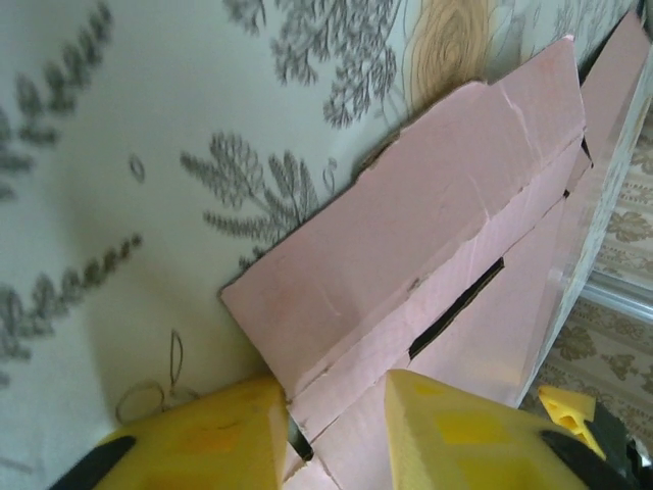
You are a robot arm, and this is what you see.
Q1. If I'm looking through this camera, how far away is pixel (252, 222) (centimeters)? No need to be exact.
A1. approximately 7 cm

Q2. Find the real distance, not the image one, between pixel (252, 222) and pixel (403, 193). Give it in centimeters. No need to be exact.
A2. approximately 4 cm

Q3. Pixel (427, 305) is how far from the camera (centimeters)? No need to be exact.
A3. approximately 11 cm

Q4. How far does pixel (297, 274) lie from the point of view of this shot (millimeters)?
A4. approximately 81 mm

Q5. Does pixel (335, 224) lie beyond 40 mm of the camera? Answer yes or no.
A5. yes

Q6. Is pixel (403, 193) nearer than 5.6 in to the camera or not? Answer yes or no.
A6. yes

